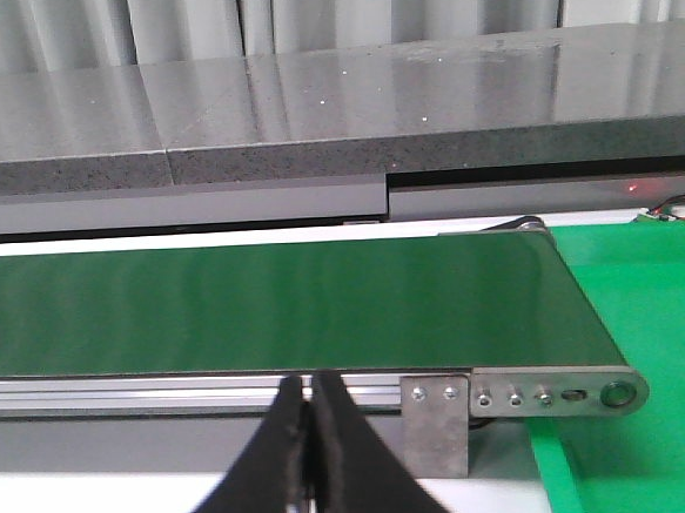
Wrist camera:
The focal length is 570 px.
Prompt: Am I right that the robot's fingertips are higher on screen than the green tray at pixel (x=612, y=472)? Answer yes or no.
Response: Yes

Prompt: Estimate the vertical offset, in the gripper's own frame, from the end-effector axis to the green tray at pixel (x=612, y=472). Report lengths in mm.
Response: Down by 139 millimeters

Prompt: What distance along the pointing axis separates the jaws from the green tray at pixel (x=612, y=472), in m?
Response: 0.144 meters

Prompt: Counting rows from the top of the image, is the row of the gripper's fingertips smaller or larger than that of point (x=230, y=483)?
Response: Smaller

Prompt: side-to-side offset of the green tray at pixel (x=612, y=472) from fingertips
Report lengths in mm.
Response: Right by 158 millimeters

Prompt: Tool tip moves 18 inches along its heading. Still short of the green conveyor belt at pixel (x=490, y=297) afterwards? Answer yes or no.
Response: No

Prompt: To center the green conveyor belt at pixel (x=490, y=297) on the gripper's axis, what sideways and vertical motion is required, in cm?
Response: Right by 10.8 centimeters / down by 7.0 centimeters

